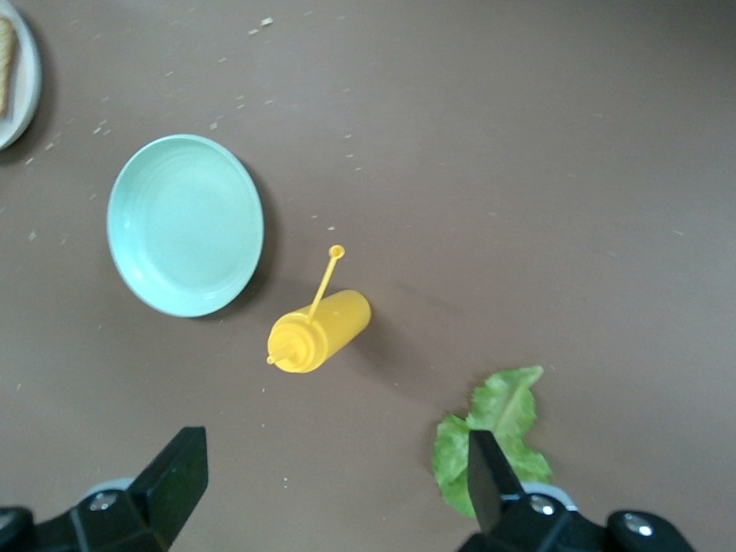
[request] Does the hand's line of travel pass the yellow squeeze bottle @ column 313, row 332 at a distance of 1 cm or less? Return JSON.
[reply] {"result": false}
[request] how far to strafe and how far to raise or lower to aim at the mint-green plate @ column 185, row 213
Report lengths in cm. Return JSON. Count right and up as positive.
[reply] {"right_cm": -19.7, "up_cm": 9.3}
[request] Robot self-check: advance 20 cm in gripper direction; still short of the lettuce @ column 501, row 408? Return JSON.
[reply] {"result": true}
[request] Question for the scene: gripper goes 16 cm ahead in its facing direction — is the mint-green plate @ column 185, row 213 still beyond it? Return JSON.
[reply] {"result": true}
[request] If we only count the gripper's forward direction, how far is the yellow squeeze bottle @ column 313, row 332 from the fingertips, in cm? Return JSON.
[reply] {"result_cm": 16.7}
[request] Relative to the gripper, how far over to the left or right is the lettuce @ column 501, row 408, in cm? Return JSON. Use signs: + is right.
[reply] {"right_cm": 14.1}
